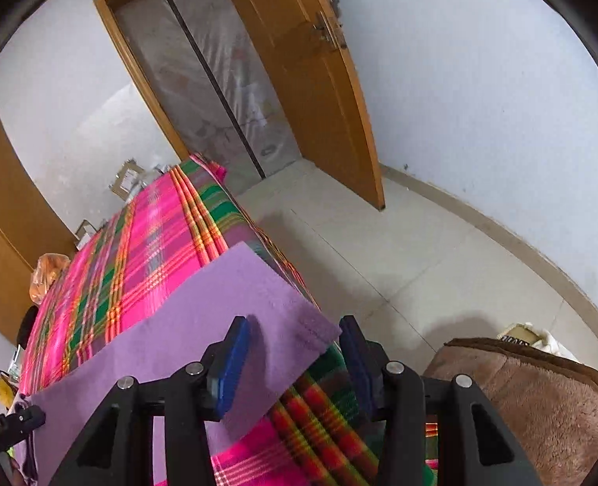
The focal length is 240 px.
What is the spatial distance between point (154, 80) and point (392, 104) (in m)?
1.499

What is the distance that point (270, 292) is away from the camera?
5.29 inches

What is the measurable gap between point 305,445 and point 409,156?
1.319 metres

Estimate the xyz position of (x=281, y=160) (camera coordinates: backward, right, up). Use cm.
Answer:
(-192.8, -13.9, 69.0)

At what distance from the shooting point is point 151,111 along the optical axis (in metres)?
1.070

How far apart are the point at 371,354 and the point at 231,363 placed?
0.053 meters

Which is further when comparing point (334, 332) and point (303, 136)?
point (303, 136)

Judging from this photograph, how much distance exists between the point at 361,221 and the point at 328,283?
0.401 meters

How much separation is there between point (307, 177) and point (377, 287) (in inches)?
42.08

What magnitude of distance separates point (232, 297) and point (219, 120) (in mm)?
1763

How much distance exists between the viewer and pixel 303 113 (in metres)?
1.399

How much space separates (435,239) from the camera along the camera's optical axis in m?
0.971

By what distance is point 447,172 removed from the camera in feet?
3.066

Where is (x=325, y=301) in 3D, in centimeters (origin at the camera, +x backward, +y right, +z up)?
(-97.9, 10.9, -24.5)

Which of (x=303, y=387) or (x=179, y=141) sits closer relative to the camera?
(x=303, y=387)

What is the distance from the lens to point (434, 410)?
5.8 centimetres

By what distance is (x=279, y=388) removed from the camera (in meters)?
0.102

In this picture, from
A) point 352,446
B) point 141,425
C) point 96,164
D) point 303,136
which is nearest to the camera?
point 141,425

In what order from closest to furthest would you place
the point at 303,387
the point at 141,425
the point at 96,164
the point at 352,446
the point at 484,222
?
the point at 141,425
the point at 352,446
the point at 303,387
the point at 484,222
the point at 96,164

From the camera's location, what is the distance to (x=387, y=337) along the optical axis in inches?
30.50

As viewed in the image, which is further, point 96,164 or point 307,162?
point 307,162

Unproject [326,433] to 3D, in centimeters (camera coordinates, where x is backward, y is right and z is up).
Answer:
(-8.3, 1.3, -8.5)

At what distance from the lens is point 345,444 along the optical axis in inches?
3.00
